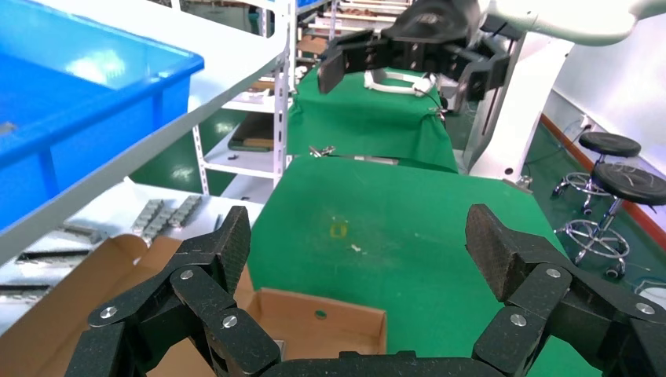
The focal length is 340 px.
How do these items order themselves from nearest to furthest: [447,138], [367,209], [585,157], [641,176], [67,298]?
[67,298] < [367,209] < [447,138] < [641,176] < [585,157]

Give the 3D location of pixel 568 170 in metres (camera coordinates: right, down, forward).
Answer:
(1.820, -0.176, 2.633)

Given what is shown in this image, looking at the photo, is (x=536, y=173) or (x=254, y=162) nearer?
(x=254, y=162)

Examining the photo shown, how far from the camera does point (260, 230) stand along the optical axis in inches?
25.15

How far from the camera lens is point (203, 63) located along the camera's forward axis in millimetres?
365

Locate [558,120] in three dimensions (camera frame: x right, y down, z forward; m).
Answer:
(2.062, -0.665, 3.119)

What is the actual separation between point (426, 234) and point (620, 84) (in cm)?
270.6

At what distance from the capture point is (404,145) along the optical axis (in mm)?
1351

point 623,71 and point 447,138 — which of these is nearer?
point 447,138

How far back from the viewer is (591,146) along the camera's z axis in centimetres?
204.6

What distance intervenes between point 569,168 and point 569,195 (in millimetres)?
463

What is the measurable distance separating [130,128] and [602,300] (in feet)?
1.080

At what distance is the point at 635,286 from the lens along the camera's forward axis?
5.562 feet

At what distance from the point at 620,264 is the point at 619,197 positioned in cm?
40.3

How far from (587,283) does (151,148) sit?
1.124 feet

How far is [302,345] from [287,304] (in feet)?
0.188

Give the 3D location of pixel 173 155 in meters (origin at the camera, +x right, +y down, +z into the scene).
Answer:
(-1.090, -0.251, 2.322)

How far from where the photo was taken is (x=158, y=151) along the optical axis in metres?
0.338

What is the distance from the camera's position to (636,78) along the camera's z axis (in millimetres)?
2287

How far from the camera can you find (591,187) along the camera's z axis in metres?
2.225

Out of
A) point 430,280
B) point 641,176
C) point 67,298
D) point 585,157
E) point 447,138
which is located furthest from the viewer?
point 585,157

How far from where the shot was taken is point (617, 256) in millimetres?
1700

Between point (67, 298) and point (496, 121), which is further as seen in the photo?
point (496, 121)
